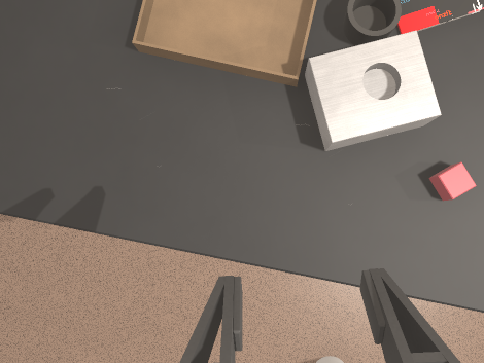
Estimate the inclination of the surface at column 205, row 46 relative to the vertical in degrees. 90°
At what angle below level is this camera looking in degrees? 84°
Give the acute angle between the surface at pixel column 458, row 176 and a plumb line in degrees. 90°
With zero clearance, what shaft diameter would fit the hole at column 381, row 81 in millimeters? 31 mm
